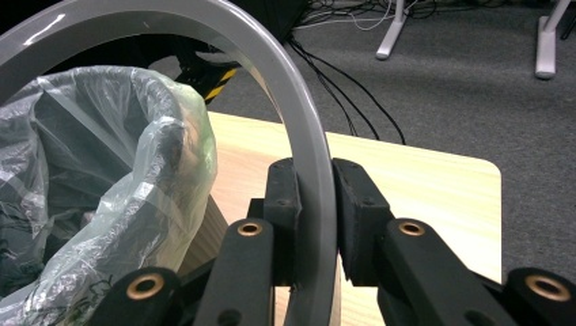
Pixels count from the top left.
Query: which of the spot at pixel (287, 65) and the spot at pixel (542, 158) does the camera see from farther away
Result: spot at pixel (542, 158)
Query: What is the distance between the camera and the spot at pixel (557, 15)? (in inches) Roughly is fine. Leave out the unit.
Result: 57
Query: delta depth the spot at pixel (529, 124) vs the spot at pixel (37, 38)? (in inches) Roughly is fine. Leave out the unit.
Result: 43
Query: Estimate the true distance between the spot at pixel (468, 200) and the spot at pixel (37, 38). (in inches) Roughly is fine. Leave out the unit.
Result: 19
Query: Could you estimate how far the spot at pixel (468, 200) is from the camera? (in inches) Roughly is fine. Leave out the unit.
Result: 17
